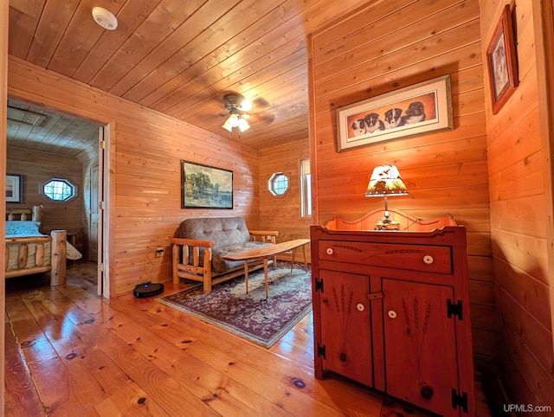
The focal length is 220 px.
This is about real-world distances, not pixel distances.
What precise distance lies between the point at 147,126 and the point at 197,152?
2.61 feet

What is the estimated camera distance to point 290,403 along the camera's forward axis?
3.51 feet

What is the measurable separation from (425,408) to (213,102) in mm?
3259

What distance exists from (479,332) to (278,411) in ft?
3.91

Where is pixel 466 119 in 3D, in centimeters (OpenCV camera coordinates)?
(109, -51, 127)

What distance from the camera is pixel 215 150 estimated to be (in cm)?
388

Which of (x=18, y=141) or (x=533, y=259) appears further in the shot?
(x=18, y=141)

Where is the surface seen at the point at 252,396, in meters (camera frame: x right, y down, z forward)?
(-0.13, 0.96, 1.12)

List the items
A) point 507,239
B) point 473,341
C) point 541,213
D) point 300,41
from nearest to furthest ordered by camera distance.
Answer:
point 541,213, point 507,239, point 473,341, point 300,41

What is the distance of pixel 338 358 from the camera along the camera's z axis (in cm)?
118

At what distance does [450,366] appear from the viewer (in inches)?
36.3

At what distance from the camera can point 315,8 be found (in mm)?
1570

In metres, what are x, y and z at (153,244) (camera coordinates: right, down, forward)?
(-1.66, 0.48, 2.97)

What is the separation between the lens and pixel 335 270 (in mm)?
1202

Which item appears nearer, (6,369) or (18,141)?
(6,369)

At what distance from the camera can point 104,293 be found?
8.39 ft

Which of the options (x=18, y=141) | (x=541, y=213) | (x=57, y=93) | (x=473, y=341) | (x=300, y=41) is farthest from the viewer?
(x=18, y=141)

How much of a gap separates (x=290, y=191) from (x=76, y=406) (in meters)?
3.87

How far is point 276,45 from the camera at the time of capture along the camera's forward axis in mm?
1892

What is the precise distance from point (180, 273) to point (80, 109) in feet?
7.21

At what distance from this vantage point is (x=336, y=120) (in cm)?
165

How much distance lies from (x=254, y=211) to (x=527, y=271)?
4159mm
